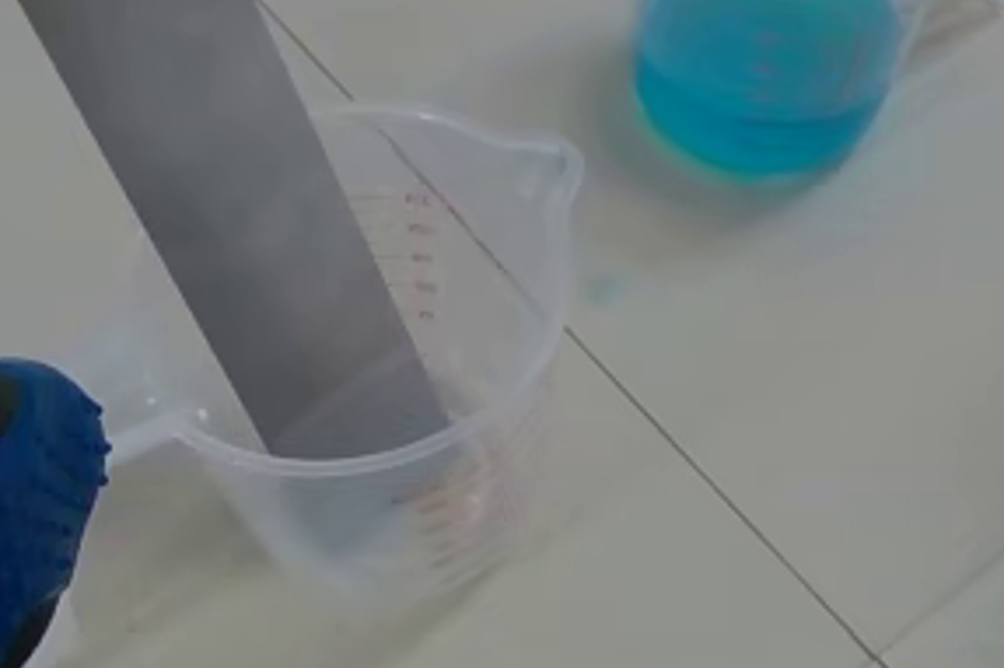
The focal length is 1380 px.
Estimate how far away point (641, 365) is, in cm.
36.6
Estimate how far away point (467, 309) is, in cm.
33.4
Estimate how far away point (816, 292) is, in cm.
38.0
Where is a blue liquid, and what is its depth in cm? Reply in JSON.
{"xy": [764, 64], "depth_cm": 36.3}
